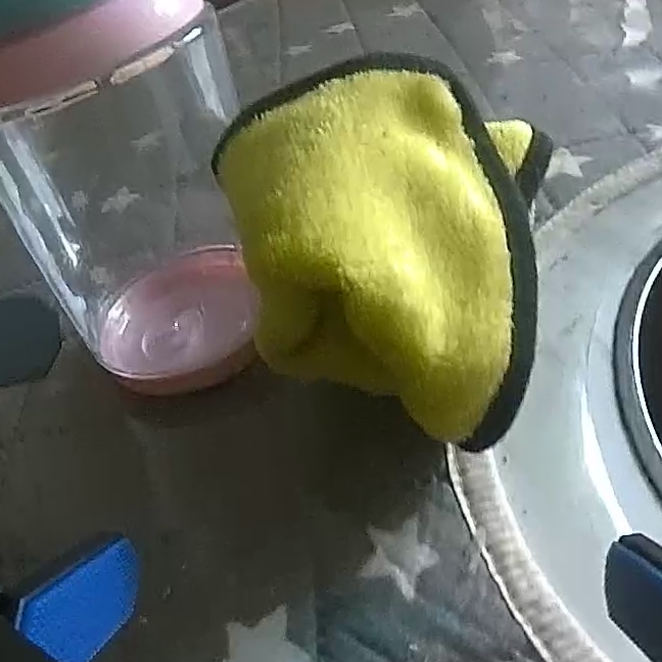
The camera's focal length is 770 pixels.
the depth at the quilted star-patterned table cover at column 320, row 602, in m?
0.173 m

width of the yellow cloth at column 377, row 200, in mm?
65 mm

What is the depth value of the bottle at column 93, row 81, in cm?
16.4 cm

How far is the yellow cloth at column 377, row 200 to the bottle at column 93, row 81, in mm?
75 mm

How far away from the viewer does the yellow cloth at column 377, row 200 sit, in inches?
6.0 in

